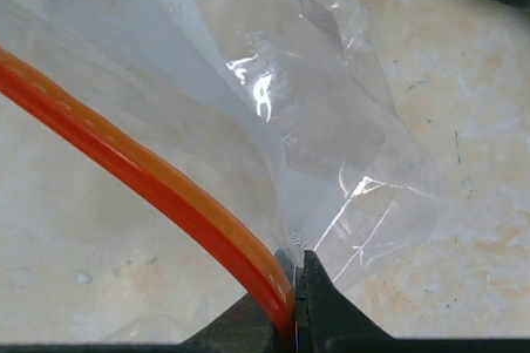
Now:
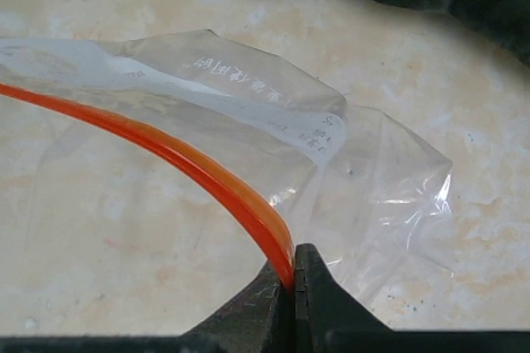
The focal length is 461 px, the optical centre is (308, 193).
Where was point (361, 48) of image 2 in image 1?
[445, 33]
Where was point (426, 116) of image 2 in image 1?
[495, 117]
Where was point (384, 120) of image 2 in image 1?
[453, 115]
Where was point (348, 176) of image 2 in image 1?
[409, 170]
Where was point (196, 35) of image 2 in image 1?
out of view
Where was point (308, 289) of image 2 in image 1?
on the gripper
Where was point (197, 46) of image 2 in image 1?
[276, 7]
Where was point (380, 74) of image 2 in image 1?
[459, 65]
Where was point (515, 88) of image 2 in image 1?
out of view
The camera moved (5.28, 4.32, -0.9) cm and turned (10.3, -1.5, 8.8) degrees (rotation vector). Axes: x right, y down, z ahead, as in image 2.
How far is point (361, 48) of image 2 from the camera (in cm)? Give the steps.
In image 1: (445, 33)
Lens distortion: small
Without the rotation = (445, 33) rotated by (-10.3, 1.5, -8.8) degrees = (432, 101)
Disparity in x = 432 - 361 = 71 px
Pixels from centre = 432 - 308 = 124 px
Depth = (focal length · move right - pixels from centre · move ahead) / disparity = (461 · 5.28 - 124 · (-0.9)) / 71 = (2434.08 - (-111.6)) / 71 = 2545.68 / 71 = 35.9 cm
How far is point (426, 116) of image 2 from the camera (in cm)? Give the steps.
In image 1: (495, 117)
Lens distortion: small
Without the rotation = (495, 117) rotated by (-10.3, 1.5, -8.8) degrees = (498, 172)
Disparity in x = 498 - 426 = 72 px
Pixels from centre = 498 - 308 = 190 px
Depth = (focal length · move right - pixels from centre · move ahead) / disparity = (461 · 5.28 - 190 · (-0.9)) / 72 = (2434.08 - (-171)) / 72 = 2605.08 / 72 = 36.2 cm
